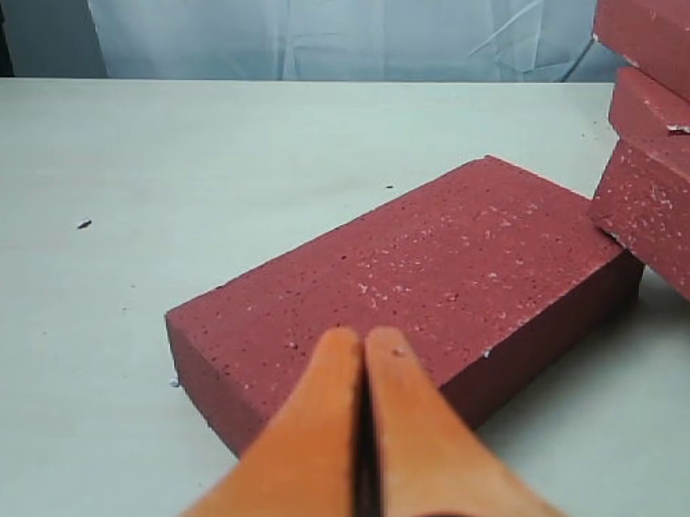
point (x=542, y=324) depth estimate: 32.6 cm
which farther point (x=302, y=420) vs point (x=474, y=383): point (x=474, y=383)
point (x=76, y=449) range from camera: 32.9 cm
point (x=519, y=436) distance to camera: 32.8 cm
